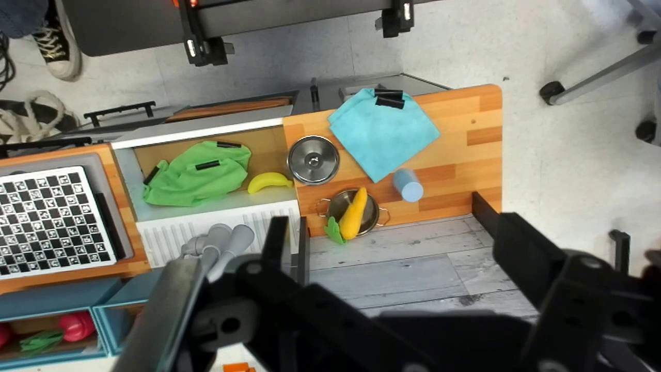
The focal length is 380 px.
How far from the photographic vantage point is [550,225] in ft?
4.497

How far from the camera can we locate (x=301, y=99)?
2.898 ft

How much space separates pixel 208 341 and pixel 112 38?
19.83 inches

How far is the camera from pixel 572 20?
1127 mm

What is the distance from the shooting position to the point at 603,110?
1225 millimetres

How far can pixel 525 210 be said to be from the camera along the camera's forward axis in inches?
53.18

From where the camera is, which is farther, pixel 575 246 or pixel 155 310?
pixel 575 246

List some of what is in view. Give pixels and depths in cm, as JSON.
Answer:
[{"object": "faucet", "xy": [235, 242], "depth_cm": 60.6}]

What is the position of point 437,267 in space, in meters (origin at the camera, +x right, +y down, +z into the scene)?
(0.170, 0.129, 0.602)

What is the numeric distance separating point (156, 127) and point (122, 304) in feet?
1.169

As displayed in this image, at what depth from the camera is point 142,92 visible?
1205 mm

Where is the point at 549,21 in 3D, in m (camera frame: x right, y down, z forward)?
(0.652, -0.491, 1.127)

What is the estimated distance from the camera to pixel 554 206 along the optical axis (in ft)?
4.412

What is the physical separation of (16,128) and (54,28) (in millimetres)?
352

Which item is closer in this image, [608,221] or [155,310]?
[155,310]

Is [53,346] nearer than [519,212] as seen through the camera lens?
Yes

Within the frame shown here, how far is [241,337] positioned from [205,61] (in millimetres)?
434

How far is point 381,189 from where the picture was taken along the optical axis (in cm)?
72.3
